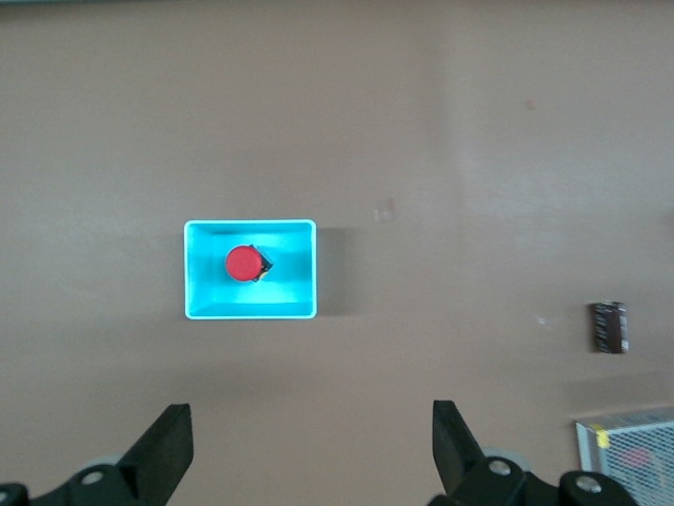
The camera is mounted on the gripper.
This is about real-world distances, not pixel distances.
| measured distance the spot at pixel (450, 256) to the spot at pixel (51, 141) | 20.8 inches. |
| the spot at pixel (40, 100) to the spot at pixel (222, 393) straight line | 17.2 inches. |
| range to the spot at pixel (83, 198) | 20.2 inches. |
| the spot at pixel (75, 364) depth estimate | 20.3 inches. |
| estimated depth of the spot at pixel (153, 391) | 20.4 inches. |
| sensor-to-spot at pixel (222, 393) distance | 20.4 inches. |
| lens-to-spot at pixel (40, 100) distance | 20.2 inches. |
